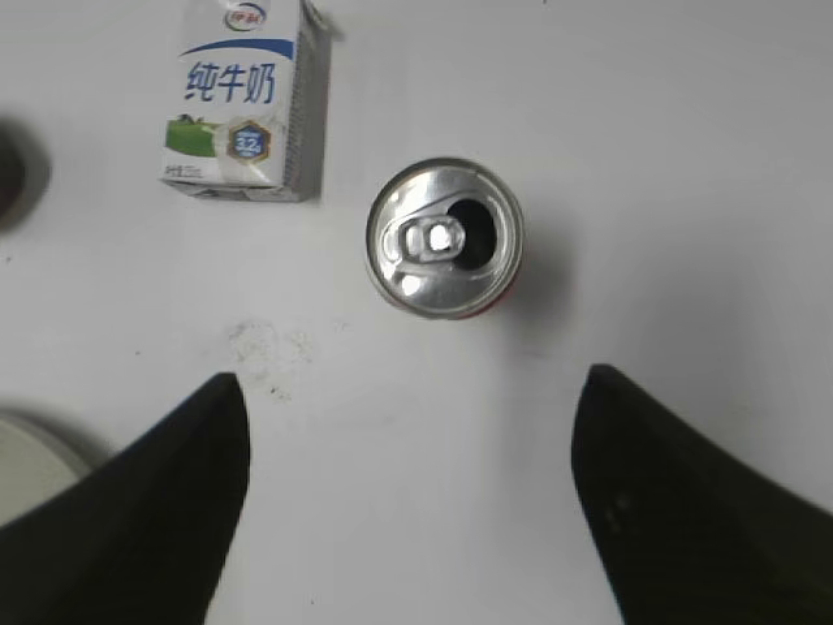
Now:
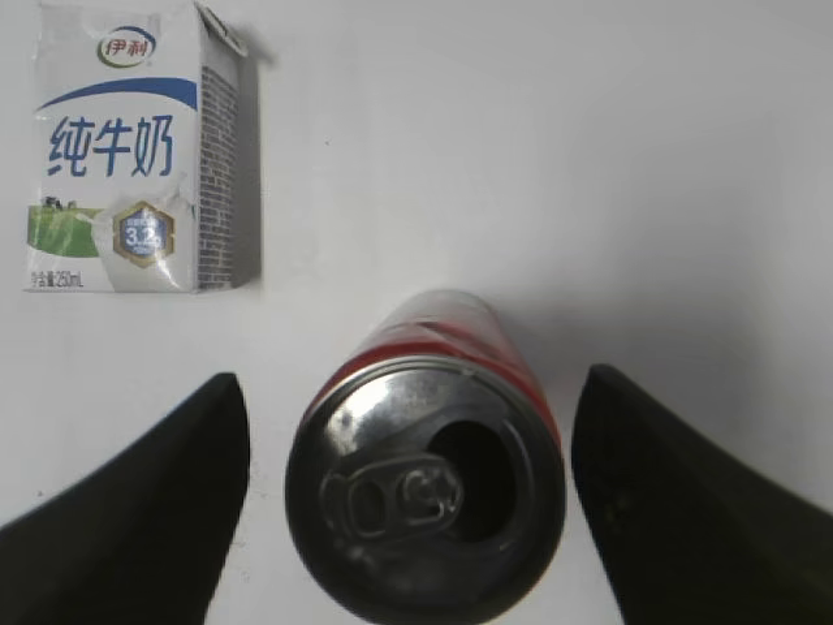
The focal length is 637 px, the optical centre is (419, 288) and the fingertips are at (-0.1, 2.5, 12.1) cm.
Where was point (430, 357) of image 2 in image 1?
[451, 162]
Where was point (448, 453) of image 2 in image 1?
[457, 217]
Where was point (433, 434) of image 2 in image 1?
[449, 206]
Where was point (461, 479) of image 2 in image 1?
[464, 230]
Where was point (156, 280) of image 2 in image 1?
[254, 176]
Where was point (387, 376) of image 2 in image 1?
[425, 172]
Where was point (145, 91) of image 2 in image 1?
[256, 47]
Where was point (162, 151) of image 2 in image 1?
[266, 87]
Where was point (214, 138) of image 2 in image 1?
[300, 83]
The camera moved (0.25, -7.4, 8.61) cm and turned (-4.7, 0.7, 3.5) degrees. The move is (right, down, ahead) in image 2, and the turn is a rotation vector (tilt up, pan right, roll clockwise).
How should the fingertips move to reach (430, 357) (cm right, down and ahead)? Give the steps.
Match in image 1: (451, 162)
Lens distortion: small
Corrected for the turn = (451, 162) rotated by (4.7, -0.7, -3.5) degrees = (434, 105)
Parallax in y = 105 - 357 = -252 px
Pixels from centre = 105 - 288 = -183 px
Depth = (focal length * move down - pixels from centre * move ahead) / parallax = (637 * (-7.4) - (-183) * 8.61) / (-252) = (-4713.8 - (-1575.63)) / (-252) = -3138.17 / (-252) = 12.5 cm
Right of the camera = (x - centre x) * depth / focal length = (430 - 419) * 12.5 / 637 = 0.2 cm
Down from the camera = (y - centre y) * depth / focal length = (357 - 288) * 12.5 / 637 = 1.4 cm
From the fingertips = (right, down, depth) - fingertips = (0.2, 1.4, 12.5) - (-0.1, 2.5, 12.1) = (0.3, -1.1, 0.4) cm
Would the fingertips close on that exact spot? maybe
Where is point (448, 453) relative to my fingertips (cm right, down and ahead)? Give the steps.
Match in image 1: (457, 217)
Lens distortion: small
Corrected for the turn = (457, 217) rotated by (4.7, -0.7, -3.5) degrees = (444, 162)
Parallax in y = 162 - 453 = -291 px
Pixels from centre = 162 - 288 = -126 px
Depth = (focal length * move down - pixels from centre * move ahead) / parallax = (637 * (-7.4) - (-126) * 8.61) / (-291) = (-4713.8 - (-1084.86)) / (-291) = -3628.94 / (-291) = 12.5 cm
Right of the camera = (x - centre x) * depth / focal length = (448 - 419) * 12.5 / 637 = 0.6 cm
Down from the camera = (y - centre y) * depth / focal length = (453 - 288) * 12.5 / 637 = 3.2 cm
From the fingertips = (right, down, depth) - fingertips = (0.6, 3.2, 12.5) - (-0.1, 2.5, 12.1) = (0.7, 0.7, 0.4) cm
Would the fingertips close on that exact spot? yes
